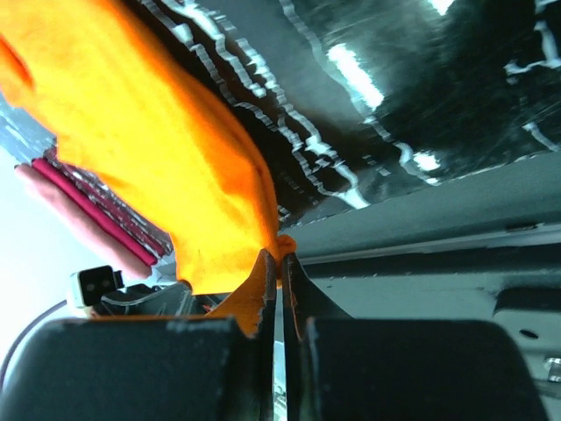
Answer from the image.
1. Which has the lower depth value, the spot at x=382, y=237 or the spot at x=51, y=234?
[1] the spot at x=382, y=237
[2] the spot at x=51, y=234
[1]
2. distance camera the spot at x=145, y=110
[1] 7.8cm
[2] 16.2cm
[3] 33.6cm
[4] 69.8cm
[2]
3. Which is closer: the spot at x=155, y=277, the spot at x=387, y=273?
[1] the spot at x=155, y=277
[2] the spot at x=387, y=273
[2]
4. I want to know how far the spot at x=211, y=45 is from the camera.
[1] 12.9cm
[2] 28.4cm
[1]
